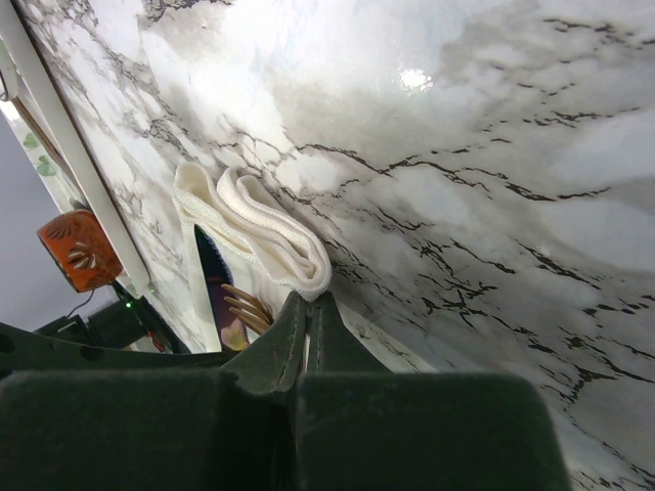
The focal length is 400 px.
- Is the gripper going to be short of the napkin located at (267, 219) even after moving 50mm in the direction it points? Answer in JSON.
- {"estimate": false}
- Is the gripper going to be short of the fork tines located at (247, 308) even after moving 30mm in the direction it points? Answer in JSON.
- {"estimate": false}
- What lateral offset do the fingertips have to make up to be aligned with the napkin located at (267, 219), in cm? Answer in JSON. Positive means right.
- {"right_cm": -1.7}
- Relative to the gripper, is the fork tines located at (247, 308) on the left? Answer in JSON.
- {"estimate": true}
